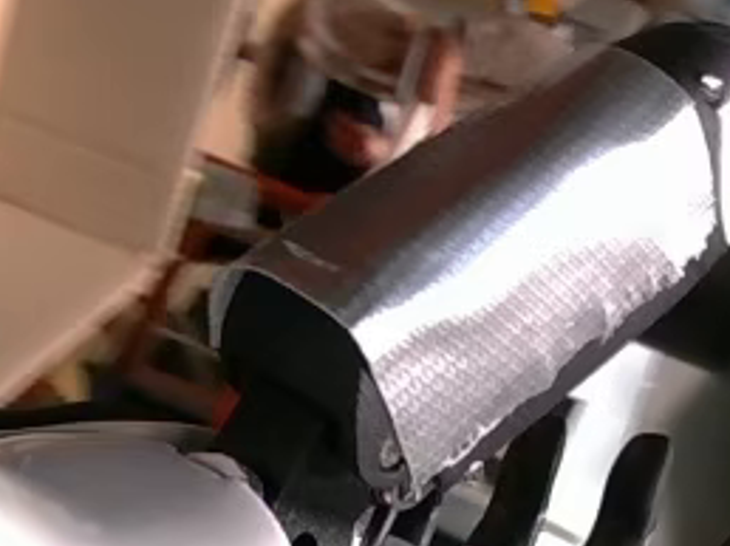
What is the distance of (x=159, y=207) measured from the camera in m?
0.50

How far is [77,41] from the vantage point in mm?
479

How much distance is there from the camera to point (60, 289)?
0.46 m

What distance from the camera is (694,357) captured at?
17.619ft

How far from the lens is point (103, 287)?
476 mm

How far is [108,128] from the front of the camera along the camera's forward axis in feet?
1.60

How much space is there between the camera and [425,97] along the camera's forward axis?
2272 millimetres

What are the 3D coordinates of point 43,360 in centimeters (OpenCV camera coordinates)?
(-11.2, 3.1, 41.5)

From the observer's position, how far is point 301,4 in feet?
7.72

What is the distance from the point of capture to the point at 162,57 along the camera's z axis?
0.47m
